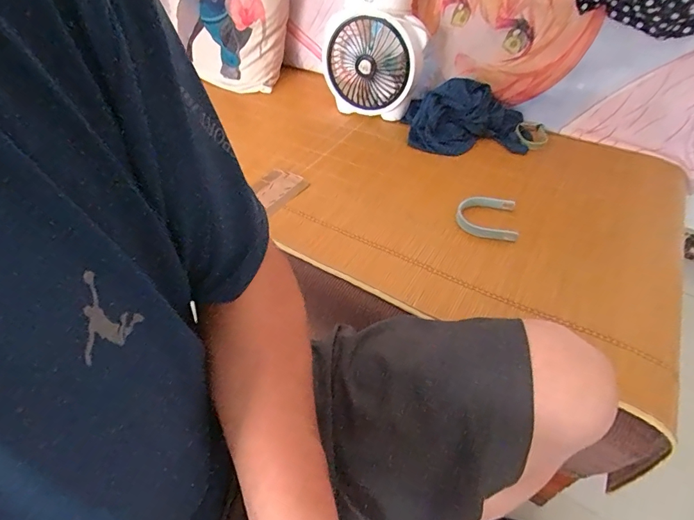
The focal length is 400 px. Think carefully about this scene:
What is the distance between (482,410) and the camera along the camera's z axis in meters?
0.338

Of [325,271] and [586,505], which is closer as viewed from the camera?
[325,271]

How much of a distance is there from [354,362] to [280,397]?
4.57 inches

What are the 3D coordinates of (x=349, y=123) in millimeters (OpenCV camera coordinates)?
(6, -319, 933)

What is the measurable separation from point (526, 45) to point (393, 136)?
309 millimetres

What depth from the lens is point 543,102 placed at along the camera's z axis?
0.833 m

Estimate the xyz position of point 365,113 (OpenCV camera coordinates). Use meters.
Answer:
(0.043, -0.343, 0.929)

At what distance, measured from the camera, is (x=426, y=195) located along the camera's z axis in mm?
744

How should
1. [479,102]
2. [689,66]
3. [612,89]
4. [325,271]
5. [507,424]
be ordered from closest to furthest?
[507,424] → [325,271] → [689,66] → [612,89] → [479,102]

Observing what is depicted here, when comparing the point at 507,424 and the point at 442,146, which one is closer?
the point at 507,424

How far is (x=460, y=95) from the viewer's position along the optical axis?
0.858 meters

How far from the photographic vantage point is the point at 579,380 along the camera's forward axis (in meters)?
0.329

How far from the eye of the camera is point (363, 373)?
1.240 ft

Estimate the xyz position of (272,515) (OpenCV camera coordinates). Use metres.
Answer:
(-0.048, 0.163, 0.253)

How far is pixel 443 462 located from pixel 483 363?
0.096 metres

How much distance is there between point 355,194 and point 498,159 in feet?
1.000

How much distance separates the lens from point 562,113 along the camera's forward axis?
2.703ft

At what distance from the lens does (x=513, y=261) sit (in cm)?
62.4

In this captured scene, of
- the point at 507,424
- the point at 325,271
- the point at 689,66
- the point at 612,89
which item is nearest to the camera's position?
the point at 507,424

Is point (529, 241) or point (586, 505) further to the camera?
point (586, 505)

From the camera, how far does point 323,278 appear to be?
1.909 ft

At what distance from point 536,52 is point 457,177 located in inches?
11.76

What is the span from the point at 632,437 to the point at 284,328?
0.408 m
